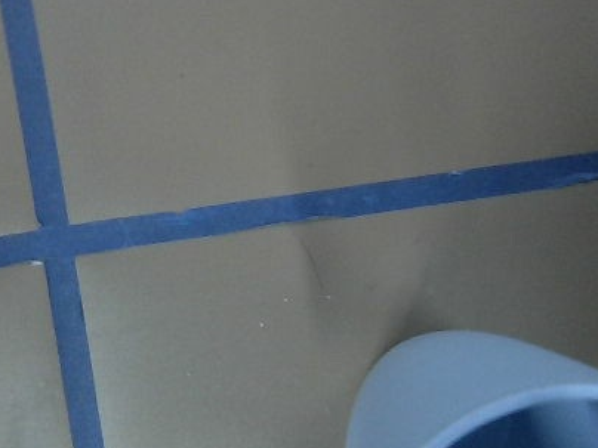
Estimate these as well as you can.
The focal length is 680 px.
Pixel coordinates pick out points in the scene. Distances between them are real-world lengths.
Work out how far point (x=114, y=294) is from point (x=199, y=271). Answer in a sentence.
Point (x=114, y=294) and point (x=199, y=271) sit about 0.028m from each other.
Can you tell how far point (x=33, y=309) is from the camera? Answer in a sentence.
The z-distance from the camera to point (x=33, y=309) is 0.219m.
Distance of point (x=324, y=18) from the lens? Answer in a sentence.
From where the picture was taken, point (x=324, y=18) is about 0.216m away.
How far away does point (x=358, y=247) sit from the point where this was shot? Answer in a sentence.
From the lens, point (x=358, y=247) is about 0.220m away.
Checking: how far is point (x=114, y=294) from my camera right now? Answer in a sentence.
Point (x=114, y=294) has a depth from the camera of 0.220m.
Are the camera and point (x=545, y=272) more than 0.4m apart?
No.
